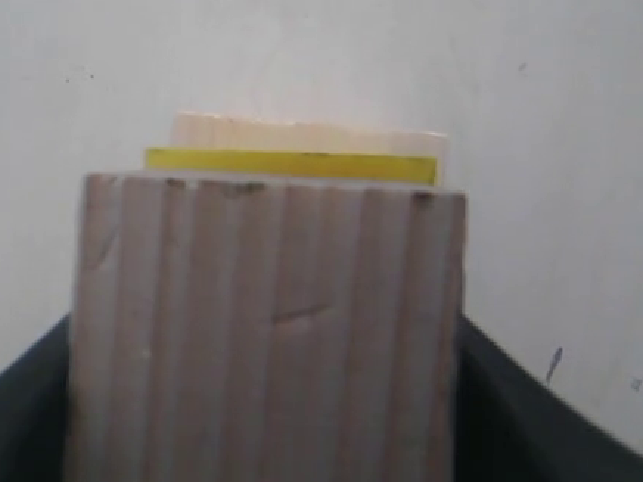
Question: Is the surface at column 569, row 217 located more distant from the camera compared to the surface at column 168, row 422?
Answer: yes

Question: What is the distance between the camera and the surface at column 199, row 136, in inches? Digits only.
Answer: 11.0

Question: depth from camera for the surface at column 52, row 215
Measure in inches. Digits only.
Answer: 11.0

